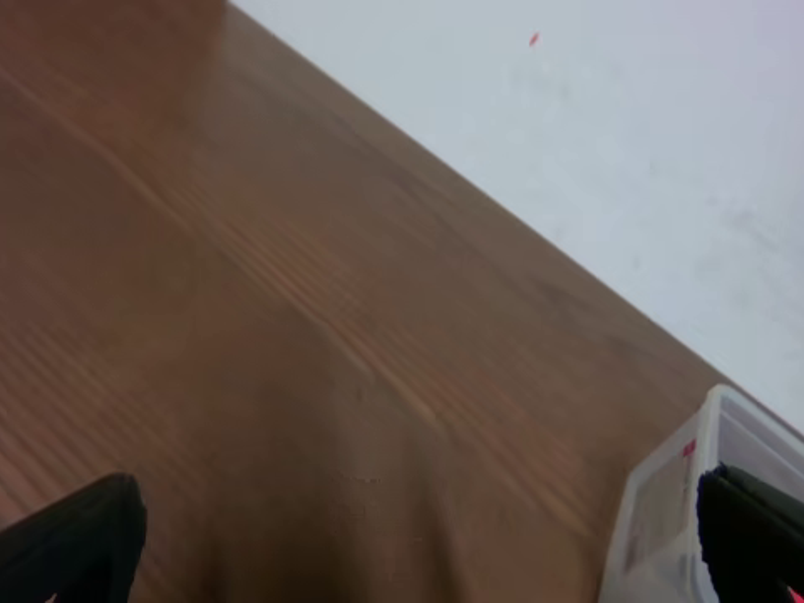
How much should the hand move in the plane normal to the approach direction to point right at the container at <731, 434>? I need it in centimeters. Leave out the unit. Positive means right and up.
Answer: [19.6, -16.6]
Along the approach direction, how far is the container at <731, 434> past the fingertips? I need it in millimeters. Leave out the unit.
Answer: 216
